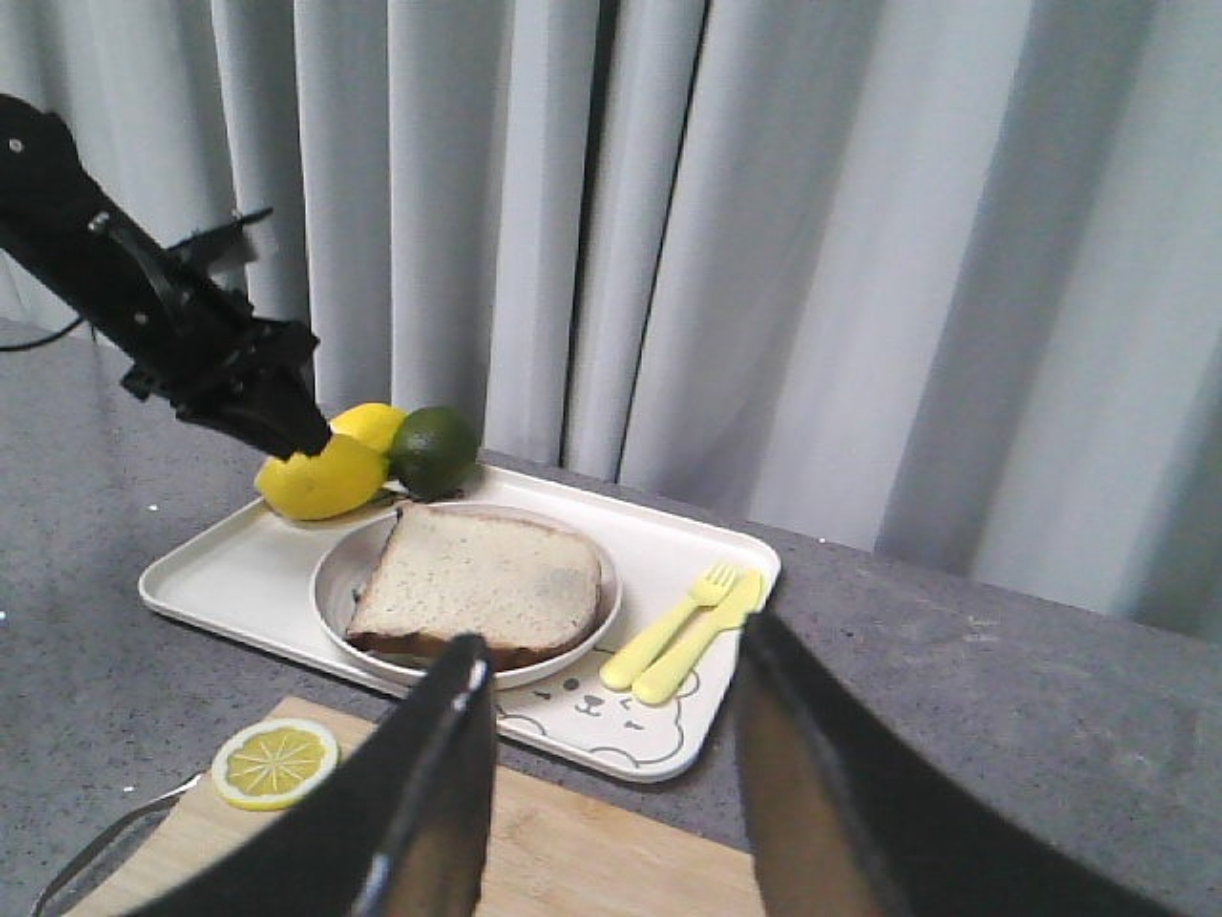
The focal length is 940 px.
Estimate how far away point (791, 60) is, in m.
0.648
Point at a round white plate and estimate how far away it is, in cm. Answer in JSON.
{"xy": [346, 568], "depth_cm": 61.8}
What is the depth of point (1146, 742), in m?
0.564
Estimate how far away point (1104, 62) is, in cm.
60.2
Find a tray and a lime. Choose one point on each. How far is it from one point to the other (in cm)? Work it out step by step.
Tray: pixel (235, 581), depth ≈ 62.3 cm
Lime: pixel (434, 447), depth ≈ 71.0 cm
Offset in the image plane ≈ 14.4 cm
Depth offset = 71.0 − 62.3 = 8.7 cm
Straight-line distance = √(offset in the image plane² + depth offset²) = √(14.4² + 8.7²) = 16.8 cm
